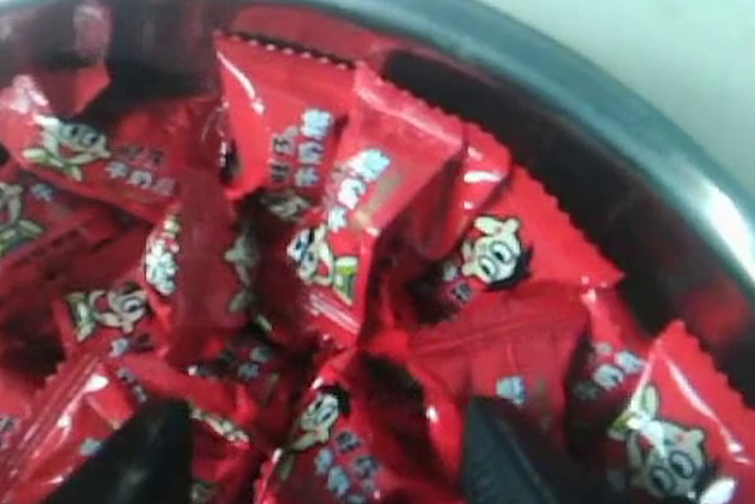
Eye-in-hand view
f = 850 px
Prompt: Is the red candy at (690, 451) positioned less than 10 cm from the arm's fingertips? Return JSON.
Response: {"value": true}

